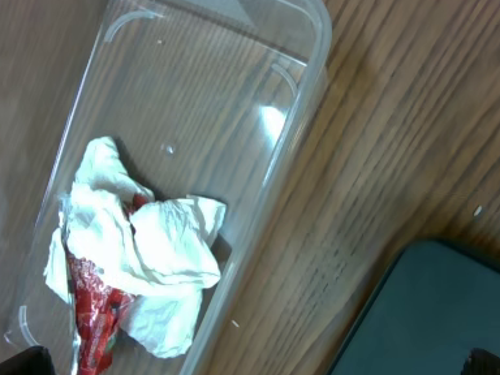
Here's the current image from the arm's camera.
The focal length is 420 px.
Nudging the white napkin located at x=162, y=264 so it sits further from the image's vertical centre line means moving it which way, left or right?
Options: left | right
left
Should the gripper head right in the camera's view if it wants to get sideways closer to the red wrapper located at x=93, y=324?
Options: no | yes
no
